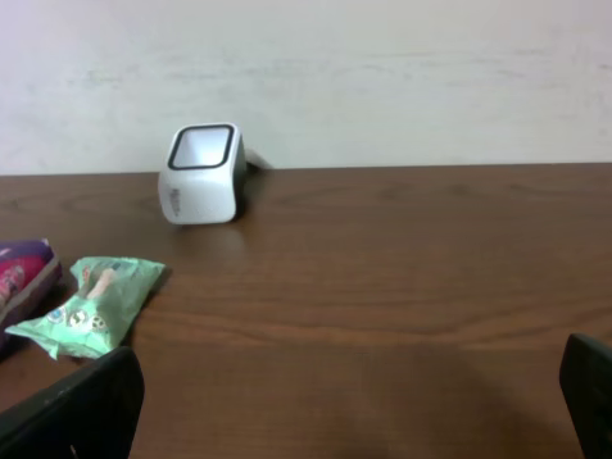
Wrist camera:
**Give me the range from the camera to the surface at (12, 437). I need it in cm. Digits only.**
6.5

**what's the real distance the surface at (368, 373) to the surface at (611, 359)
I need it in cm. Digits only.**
23.5

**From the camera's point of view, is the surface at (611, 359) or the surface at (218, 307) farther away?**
surface at (218, 307)

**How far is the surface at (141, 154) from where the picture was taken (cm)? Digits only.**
66.6

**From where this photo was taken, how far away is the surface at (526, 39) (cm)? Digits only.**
48.8

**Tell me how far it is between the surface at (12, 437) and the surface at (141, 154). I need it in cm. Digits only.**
65.2

